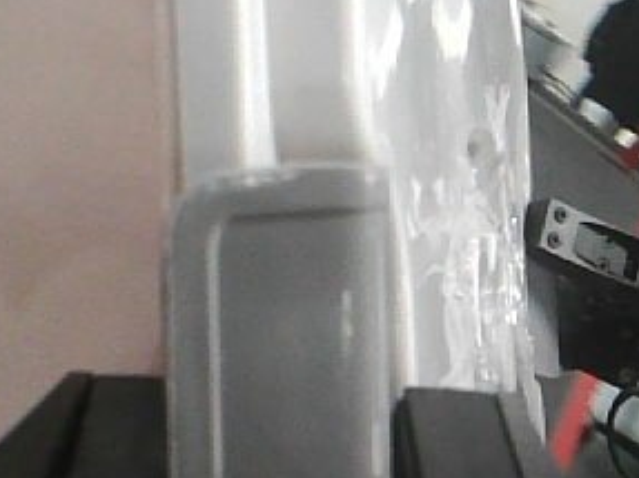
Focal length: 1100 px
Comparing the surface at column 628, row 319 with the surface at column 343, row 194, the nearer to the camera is the surface at column 343, row 194.
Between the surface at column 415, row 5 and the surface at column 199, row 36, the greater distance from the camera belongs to the surface at column 415, row 5.
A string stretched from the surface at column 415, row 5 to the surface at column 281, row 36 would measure 7 cm.
